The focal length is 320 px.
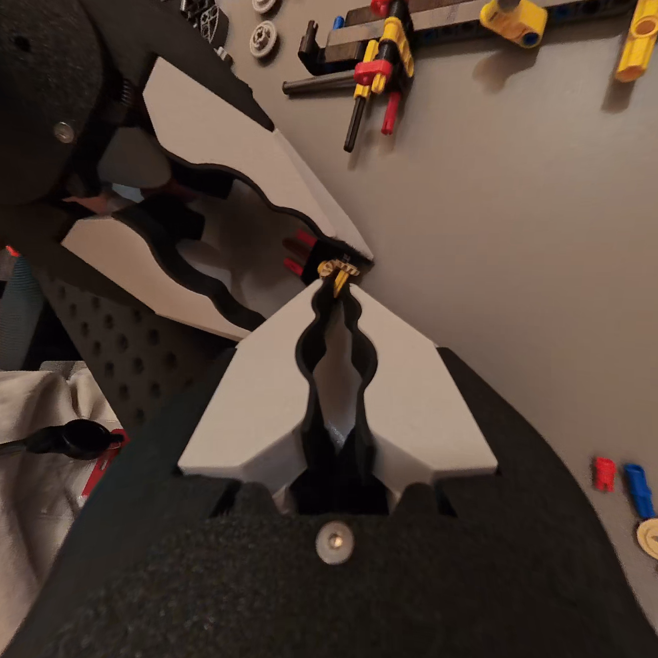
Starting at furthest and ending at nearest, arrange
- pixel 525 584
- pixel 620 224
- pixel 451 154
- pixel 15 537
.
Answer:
pixel 15 537 → pixel 451 154 → pixel 620 224 → pixel 525 584

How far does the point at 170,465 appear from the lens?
0.07 meters

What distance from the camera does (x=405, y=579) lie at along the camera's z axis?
4.6cm

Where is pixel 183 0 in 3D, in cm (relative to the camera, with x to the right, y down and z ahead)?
(-9.2, -20.8, 20.1)

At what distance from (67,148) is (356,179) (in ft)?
0.36

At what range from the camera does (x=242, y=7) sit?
0.618 ft

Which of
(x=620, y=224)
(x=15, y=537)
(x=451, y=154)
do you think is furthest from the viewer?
(x=15, y=537)

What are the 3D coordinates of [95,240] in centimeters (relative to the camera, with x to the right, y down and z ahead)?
(-8.8, -3.4, 12.5)

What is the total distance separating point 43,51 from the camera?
0.320ft

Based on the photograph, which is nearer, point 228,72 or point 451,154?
point 228,72

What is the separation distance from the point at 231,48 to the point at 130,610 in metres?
0.26

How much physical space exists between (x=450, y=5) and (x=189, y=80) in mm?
107

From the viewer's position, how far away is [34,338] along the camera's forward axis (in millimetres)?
376

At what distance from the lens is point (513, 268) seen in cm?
12.1

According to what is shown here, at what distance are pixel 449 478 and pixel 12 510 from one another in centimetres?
25.4

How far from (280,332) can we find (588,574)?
0.279 feet

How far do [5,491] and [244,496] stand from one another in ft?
0.75

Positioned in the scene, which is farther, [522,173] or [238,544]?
[522,173]

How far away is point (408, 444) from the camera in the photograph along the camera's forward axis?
0.224ft

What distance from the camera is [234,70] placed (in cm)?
19.2

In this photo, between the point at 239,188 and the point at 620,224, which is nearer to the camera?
the point at 620,224

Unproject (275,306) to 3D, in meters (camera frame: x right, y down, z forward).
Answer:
(-0.029, -0.013, 0.179)

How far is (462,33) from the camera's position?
124mm
